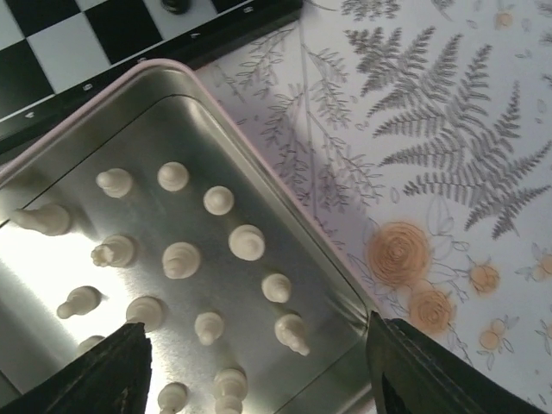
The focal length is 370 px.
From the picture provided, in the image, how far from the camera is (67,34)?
0.618 ft

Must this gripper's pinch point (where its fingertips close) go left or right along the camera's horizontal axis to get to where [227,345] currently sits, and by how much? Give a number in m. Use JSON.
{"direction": "left", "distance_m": 0.026}

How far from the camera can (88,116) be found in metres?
0.16

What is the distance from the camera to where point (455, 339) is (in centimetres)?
23.1

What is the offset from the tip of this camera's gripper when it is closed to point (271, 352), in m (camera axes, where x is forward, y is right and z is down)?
(0.117, -0.001, 0.049)

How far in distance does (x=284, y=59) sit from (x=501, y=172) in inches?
5.93

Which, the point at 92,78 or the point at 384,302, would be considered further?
the point at 384,302

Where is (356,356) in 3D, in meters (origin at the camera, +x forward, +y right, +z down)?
(0.214, 0.046, 0.086)

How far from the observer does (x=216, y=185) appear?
20.8 cm

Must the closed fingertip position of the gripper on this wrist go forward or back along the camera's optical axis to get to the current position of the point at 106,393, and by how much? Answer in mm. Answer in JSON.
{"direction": "back", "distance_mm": 25}

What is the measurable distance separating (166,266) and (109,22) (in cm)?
13.4

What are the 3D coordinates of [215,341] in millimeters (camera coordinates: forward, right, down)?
(208, -35, 76)

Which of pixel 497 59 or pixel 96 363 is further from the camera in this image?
pixel 497 59

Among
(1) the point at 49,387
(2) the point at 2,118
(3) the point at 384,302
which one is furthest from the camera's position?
(3) the point at 384,302

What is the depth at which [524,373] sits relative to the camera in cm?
23.6

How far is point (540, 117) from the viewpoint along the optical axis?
237 mm

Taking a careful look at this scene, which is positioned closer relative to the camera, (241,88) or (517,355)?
(241,88)

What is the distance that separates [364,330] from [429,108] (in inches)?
5.48

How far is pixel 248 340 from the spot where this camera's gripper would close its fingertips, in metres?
0.12

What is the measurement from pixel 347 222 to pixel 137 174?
0.407ft

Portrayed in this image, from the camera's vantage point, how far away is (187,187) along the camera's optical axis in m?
0.21

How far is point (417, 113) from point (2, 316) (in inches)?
10.45

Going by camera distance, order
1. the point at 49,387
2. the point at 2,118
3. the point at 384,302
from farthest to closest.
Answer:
1. the point at 384,302
2. the point at 2,118
3. the point at 49,387

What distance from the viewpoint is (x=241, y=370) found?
210mm

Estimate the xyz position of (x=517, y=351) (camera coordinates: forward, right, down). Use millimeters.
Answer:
(235, 150, 90)

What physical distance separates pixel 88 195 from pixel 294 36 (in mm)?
149

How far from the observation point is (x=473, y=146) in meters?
0.23
